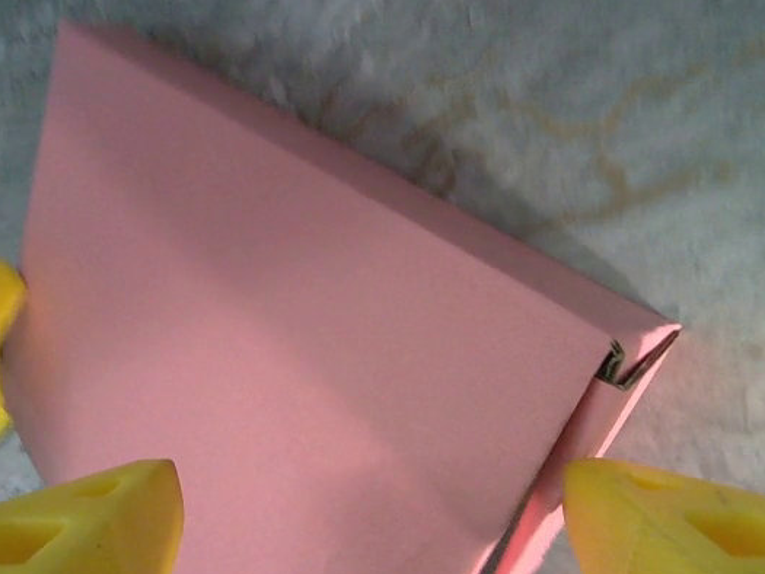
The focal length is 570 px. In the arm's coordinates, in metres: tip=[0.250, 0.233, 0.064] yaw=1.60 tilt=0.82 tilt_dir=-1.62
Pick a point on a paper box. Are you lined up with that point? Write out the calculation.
Paper box: pixel (365, 376)
Spot straight below the gripper: (435, 444)
Error right in the picture ≈ -0.019 m
Error up in the picture ≈ 0.007 m
Picture right, in the arm's axes = (cos(yaw), sin(yaw)) = (cos(1.60), sin(1.60)) = (-0.029, 1.000)
Picture up, in the arm's axes = (-sin(yaw), cos(yaw)) = (-1.000, -0.029)
Move = error right × picture right + error up × picture up = -0.019 × (-0.029, 1.000) + 0.007 × (-1.000, -0.029) = (-0.006, -0.019) m
Target = tip + move = (0.250, 0.233) + (-0.006, -0.019) = (0.244, 0.214) m
Distance to move = √((-0.006)² + (-0.019)²) = 0.01992 m
Lined up (within 0.02 m)? 0.01992 < 0.02, so yes
